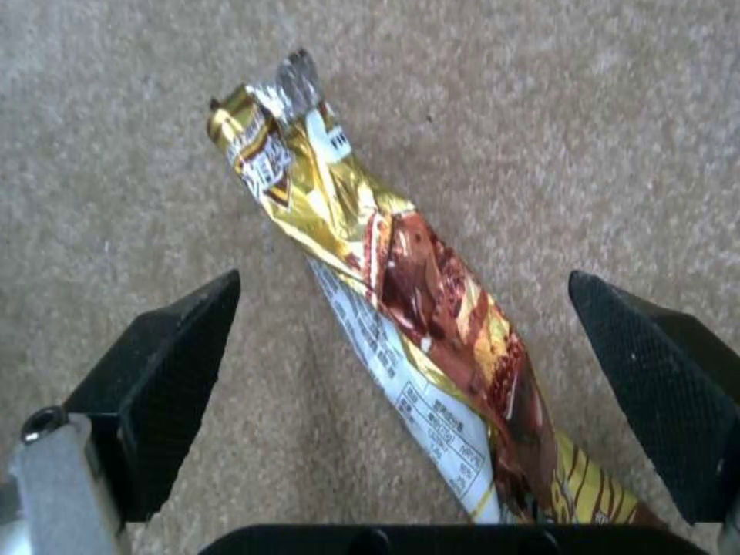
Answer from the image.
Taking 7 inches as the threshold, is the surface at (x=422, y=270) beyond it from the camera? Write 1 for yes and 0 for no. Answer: 0
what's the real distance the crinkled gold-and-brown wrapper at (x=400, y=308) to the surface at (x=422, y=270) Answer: about 0.5 inches
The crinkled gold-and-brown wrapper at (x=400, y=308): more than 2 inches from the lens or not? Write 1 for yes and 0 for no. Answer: 1
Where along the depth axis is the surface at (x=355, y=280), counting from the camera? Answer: about 4.9 inches
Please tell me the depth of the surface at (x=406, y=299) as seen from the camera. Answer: about 4.8 inches
